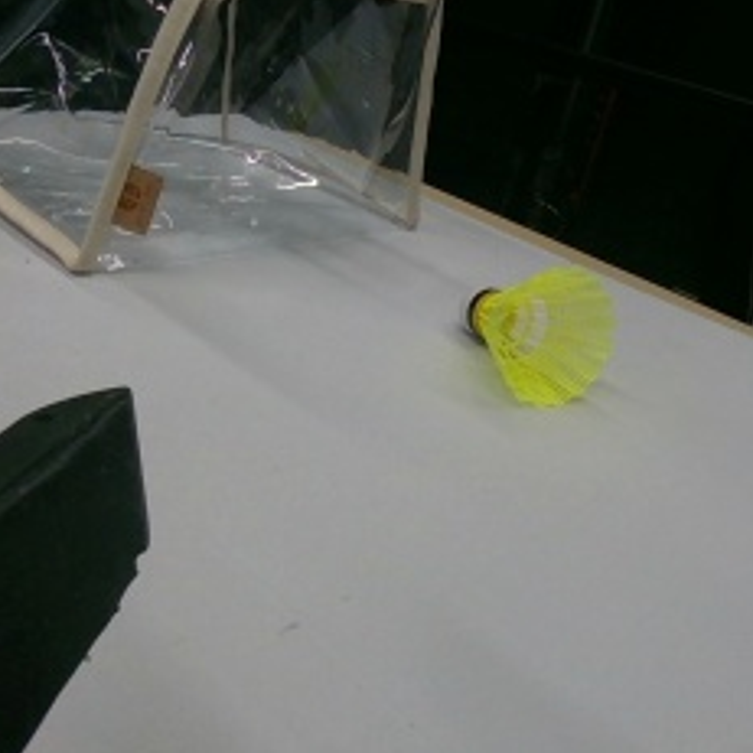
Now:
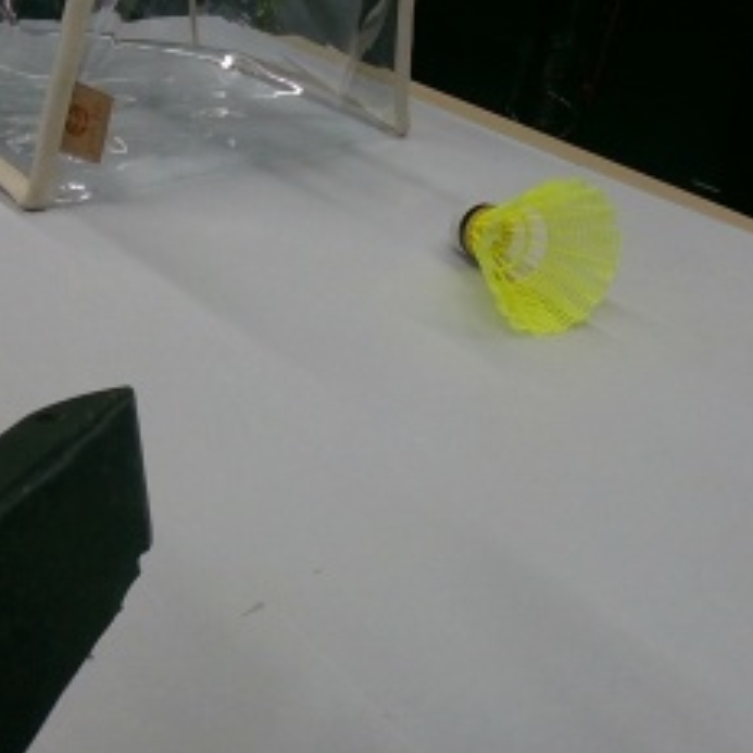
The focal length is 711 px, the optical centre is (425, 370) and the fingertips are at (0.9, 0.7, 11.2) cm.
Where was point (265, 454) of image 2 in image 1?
[291, 496]
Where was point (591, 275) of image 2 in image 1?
[588, 355]
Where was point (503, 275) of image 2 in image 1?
[507, 352]
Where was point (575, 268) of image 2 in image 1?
[573, 349]
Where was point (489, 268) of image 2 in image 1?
[495, 345]
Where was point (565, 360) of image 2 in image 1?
[565, 430]
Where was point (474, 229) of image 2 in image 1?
[482, 310]
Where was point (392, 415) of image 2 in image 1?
[408, 469]
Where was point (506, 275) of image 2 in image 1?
[510, 352]
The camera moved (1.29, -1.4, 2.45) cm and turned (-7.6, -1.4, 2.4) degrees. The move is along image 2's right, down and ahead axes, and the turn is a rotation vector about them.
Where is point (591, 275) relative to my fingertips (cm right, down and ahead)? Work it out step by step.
Same point in image 1: (588, 355)
Lens distortion: small
With the camera's turn undone = (588, 355) rotated by (7.6, 1.4, -2.4) degrees = (606, 252)
Parallax in y = 252 − 275 = -23 px
Pixels from centre = 252 − 370 = -118 px
Depth = (focal length × move down − pixels from centre × move ahead) / parallax = (711 × (-1.4) − (-118) × 2.45) / (-23) = (-995.4 − (-289.1)) / (-23) = -706.3 / (-23) = 30.7 cm
Right of the camera = (x − centre x) × depth / focal length = (591 − 425) × 30.7 / 711 = 7.2 cm
Down from the camera = (y − centre y) × depth / focal length = (275 − 370) × 30.7 / 711 = -4.1 cm
From the fingertips = (right, down, depth) − fingertips = (7.2, -4.1, 30.7) − (0.9, 0.7, 11.2) = (6.3, -4.8, 19.5) cm
Between the fingers? no
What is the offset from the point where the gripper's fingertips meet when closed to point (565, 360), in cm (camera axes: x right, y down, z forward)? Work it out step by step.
Same point in image 1: (565, 430)
Lens distortion: small
With the camera's turn undone = (565, 430) rotated by (7.6, 1.4, -2.4) degrees = (583, 329)
Parallax in y = 329 − 360 = -31 px
Pixels from centre = 329 − 370 = -41 px
Depth = (focal length × move down − pixels from centre × move ahead) / parallax = (711 × (-1.4) − (-41) × 2.45) / (-31) = (-995.4 − (-100.45)) / (-31) = -894.95 / (-31) = 28.9 cm
Right of the camera = (x − centre x) × depth / focal length = (565 − 425) × 28.9 / 711 = 5.7 cm
Down from the camera = (y − centre y) × depth / focal length = (360 − 370) × 28.9 / 711 = -0.4 cm
From the fingertips = (right, down, depth) − fingertips = (5.7, -0.4, 28.9) − (0.9, 0.7, 11.2) = (4.8, -1.1, 17.7) cm
Between the fingers? no
